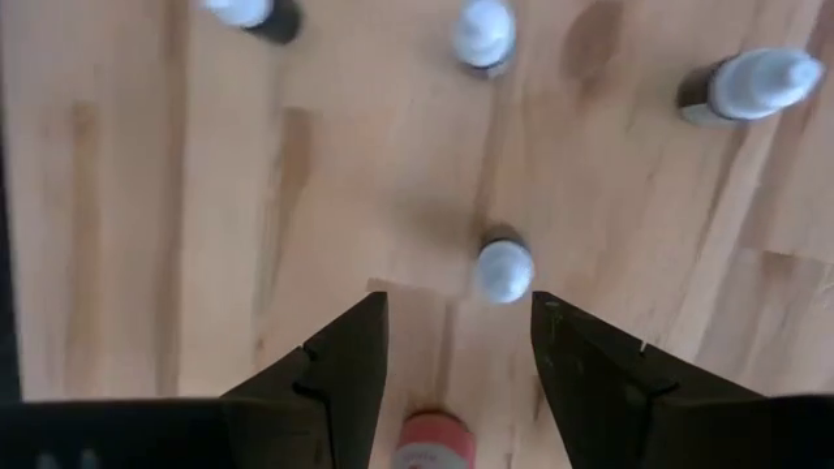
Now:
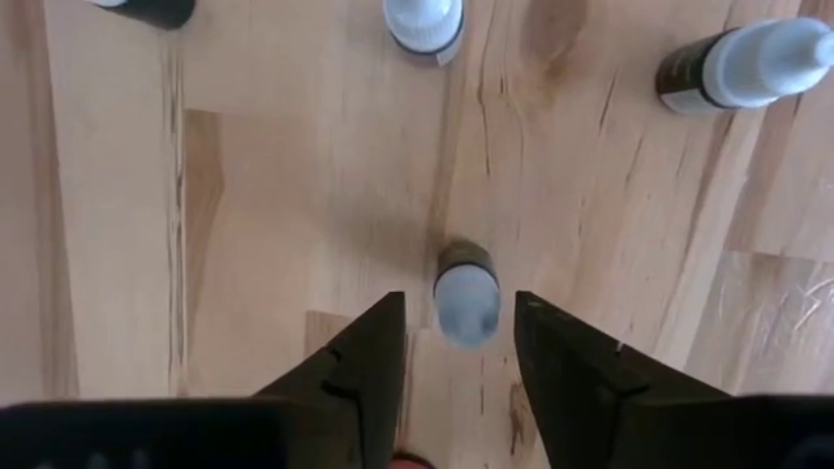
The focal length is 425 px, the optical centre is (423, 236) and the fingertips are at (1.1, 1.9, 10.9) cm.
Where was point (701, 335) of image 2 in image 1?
[714, 323]
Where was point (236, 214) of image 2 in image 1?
[317, 196]
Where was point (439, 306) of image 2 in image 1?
[480, 277]
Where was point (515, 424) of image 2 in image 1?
[540, 392]
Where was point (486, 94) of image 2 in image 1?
[529, 104]
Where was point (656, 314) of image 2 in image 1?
[674, 301]
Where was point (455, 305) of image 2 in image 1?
[493, 277]
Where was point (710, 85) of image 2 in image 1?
[715, 100]
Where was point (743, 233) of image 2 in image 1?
[755, 233]
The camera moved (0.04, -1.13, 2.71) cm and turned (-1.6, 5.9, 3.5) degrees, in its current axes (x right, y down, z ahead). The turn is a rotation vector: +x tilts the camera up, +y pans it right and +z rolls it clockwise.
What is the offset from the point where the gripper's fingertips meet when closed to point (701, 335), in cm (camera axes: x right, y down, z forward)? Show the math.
In image 1: (714, 323)
Lens distortion: small
With the camera's turn undone = (714, 323) rotated by (1.6, -5.9, -3.5) degrees = (657, 290)
Shift in y = 290 − 335 = -45 px
Pixels from centre = 290 − 236 = 54 px
Depth = (focal length × move down − pixels from centre × move ahead) ÷ shift = (425 × (-1.13) − 54 × 2.71) ÷ (-45) = (-480.25 − 146.34) ÷ (-45) = -626.59 ÷ (-45) = 13.9 cm
Right of the camera = (x − centre x) × depth ÷ focal length = (701 − 423) × 13.9 ÷ 425 = 9.1 cm
Down from the camera = (y − centre y) × depth ÷ focal length = (335 − 236) × 13.9 ÷ 425 = 3.2 cm
Offset = (right, down, depth) − fingertips = (9.1, 3.2, 13.9) − (1.1, 1.9, 10.9) = (8.0, 1.3, 3.0) cm
If I closed now, would that point be between the fingertips? no
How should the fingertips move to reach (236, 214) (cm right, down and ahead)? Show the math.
In image 1: (317, 196)
Lens distortion: small
With the camera's turn undone = (317, 196) rotated by (1.6, -5.9, -3.5) degrees = (266, 191)
Shift in x = 266 − 236 = 30 px
Pixels from centre = 266 − 423 = -157 px
Depth = (focal length × move right − pixels from centre × move ahead) ÷ shift = (425 × 0.04 − (-157) × 2.71) ÷ 30 = (17 − (-425.47)) ÷ 30 = 442.47 ÷ 30 = 14.7 cm
Right of the camera = (x − centre x) × depth ÷ focal length = (236 − 423) × 14.7 ÷ 425 = -6.5 cm
Down from the camera = (y − centre y) × depth ÷ focal length = (214 − 236) × 14.7 ÷ 425 = -0.8 cm
Offset = (right, down, depth) − fingertips = (-6.5, -0.8, 14.7) − (1.1, 1.9, 10.9) = (-7.6, -2.7, 3.8) cm
If I closed now, would that point be between the fingertips? no
